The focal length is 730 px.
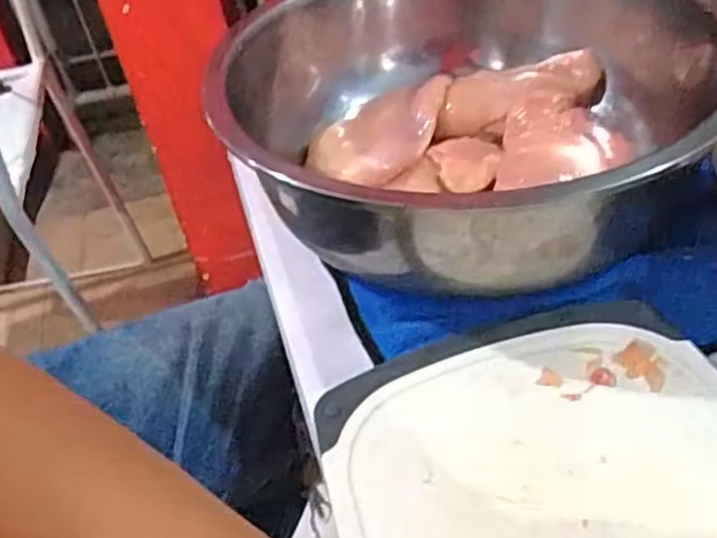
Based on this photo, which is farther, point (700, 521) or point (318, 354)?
point (318, 354)

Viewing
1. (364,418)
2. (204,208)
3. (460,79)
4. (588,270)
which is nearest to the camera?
(364,418)

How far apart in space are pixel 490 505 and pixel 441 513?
0.084 ft

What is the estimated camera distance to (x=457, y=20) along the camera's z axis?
672mm

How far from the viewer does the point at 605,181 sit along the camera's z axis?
36.8cm

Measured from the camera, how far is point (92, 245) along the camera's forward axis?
1843 millimetres

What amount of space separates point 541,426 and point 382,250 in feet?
0.502

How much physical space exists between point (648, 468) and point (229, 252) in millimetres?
787

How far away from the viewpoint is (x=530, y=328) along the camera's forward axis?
463mm

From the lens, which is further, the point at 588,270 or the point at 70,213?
the point at 70,213

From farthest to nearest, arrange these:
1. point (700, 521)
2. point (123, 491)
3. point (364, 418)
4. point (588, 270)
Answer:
1. point (588, 270)
2. point (364, 418)
3. point (700, 521)
4. point (123, 491)

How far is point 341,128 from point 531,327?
0.791 ft

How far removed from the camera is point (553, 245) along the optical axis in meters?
0.461

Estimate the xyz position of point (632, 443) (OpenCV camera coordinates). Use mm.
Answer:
(148, 94, 395)

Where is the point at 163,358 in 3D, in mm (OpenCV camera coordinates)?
(-128, 59, 484)

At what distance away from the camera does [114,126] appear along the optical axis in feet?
7.576

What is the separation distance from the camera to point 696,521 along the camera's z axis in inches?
14.07

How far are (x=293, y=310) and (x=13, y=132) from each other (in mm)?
563

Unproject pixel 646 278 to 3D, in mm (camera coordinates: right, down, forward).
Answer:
(183, 6, 466)

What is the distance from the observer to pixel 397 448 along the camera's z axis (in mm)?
410

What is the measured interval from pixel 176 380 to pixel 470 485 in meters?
0.208

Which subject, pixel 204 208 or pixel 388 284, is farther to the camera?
pixel 204 208

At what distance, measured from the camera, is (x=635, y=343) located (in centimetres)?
44.1
